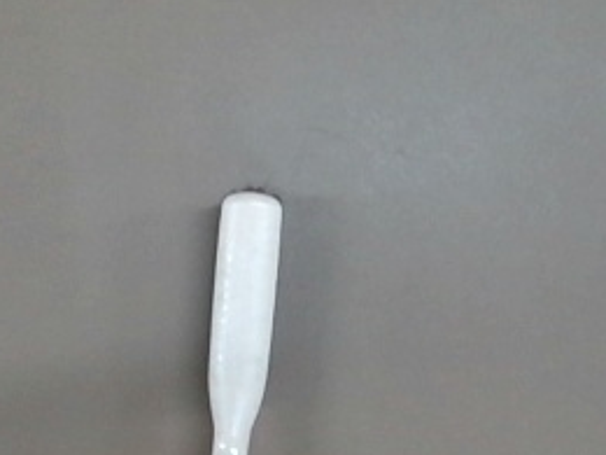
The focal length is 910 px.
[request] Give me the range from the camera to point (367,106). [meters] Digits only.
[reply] 0.62
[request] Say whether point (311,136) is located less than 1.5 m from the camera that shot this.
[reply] Yes
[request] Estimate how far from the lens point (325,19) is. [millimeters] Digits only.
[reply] 621
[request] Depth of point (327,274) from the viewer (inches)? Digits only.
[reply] 24
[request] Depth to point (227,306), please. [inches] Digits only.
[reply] 22
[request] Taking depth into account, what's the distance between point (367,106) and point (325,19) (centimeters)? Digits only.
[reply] 6
